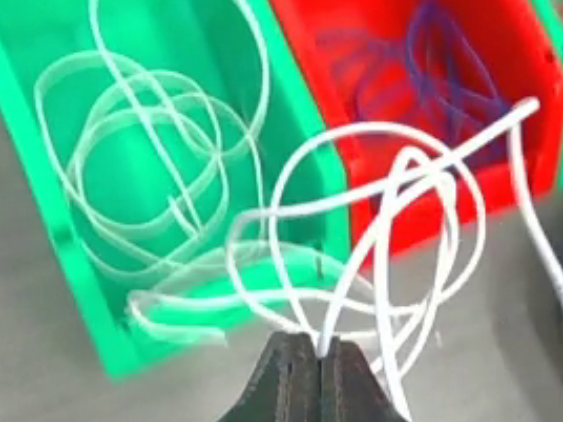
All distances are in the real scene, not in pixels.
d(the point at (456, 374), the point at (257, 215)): 13.2 cm
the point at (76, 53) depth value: 41.2 cm
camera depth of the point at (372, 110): 44.3 cm
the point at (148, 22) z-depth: 43.0 cm
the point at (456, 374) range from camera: 41.8 cm
